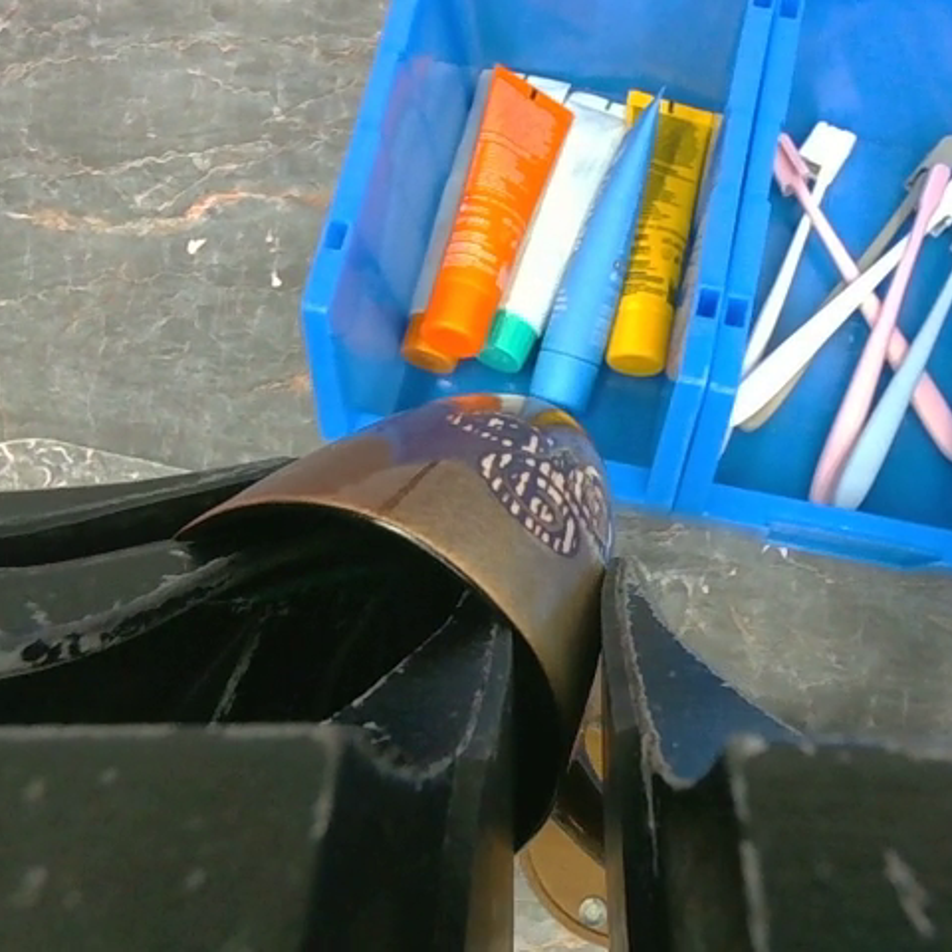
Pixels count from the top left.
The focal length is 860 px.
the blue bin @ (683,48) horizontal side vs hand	Right
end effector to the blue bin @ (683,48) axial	13 in
